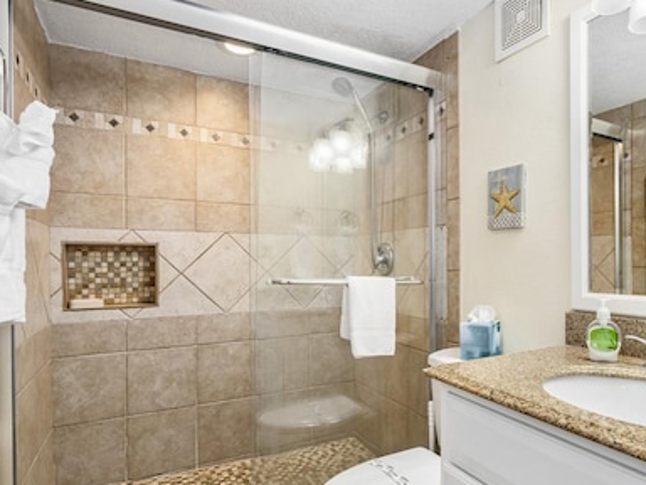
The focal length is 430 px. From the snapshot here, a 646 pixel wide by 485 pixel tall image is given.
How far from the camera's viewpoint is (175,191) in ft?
7.65

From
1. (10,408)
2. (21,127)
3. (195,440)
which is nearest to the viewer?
(21,127)

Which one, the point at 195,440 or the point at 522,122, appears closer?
the point at 522,122

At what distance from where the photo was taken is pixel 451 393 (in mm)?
949

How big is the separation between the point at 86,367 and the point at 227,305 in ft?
2.24

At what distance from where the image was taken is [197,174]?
238 cm

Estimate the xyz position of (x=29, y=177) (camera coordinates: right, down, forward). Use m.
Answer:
(-0.63, -0.14, 1.05)

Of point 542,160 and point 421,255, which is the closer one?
point 542,160

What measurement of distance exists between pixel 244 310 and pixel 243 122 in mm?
1039

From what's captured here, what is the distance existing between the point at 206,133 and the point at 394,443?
5.97ft

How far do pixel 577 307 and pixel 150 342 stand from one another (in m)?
1.96

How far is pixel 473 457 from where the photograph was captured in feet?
2.84

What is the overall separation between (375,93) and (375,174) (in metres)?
0.35

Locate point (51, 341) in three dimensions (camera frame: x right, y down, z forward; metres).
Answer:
(-1.21, 0.46, 2.12)

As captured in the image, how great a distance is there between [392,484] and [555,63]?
56.3 inches

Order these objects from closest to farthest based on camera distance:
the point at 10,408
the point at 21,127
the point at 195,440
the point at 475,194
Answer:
the point at 21,127 < the point at 10,408 < the point at 475,194 < the point at 195,440

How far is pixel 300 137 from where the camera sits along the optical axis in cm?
167

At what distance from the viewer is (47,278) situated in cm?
208

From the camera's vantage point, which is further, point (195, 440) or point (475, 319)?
point (195, 440)

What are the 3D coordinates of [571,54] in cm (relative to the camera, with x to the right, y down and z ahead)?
(77, -57, 124)

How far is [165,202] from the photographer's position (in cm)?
231

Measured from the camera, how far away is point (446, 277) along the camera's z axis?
5.94 ft

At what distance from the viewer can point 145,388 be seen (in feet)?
7.35
